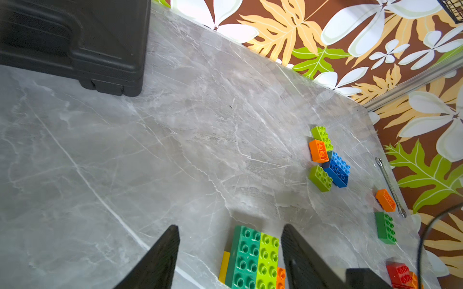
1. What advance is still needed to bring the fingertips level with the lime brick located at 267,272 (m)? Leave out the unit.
0.054
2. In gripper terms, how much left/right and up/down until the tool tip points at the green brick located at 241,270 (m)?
0.014 right, 0.129 down
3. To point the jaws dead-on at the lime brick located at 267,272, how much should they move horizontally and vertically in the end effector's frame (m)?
0.048 right, 0.146 down
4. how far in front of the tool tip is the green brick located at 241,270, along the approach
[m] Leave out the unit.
0.047
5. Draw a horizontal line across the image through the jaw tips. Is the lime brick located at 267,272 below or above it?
below
